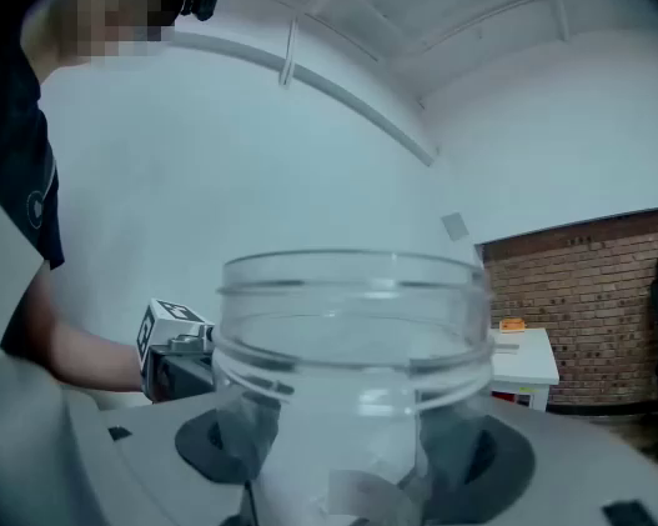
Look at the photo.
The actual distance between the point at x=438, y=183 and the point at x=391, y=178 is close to 578mm.
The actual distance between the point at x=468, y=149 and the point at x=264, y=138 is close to 1495mm.
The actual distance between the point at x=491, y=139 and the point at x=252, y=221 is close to 1746mm.
